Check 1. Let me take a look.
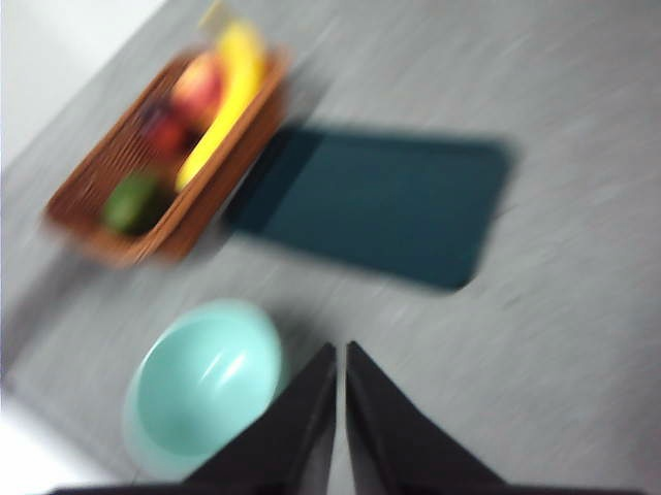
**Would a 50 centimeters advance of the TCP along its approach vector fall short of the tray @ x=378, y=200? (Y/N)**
N

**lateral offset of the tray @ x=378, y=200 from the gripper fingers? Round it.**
4 centimeters to the right

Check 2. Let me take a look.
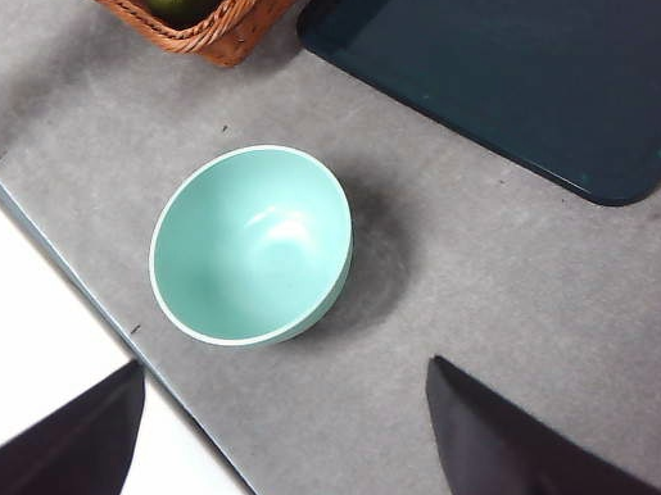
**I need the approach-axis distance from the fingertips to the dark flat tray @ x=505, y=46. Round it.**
approximately 28 centimeters

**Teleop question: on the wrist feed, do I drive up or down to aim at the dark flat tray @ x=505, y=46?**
up

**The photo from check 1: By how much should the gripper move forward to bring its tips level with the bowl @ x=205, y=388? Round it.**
approximately 21 centimeters

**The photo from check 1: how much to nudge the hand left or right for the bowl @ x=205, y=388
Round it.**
11 centimeters to the left

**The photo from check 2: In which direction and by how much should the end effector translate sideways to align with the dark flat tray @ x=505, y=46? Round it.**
14 centimeters to the right

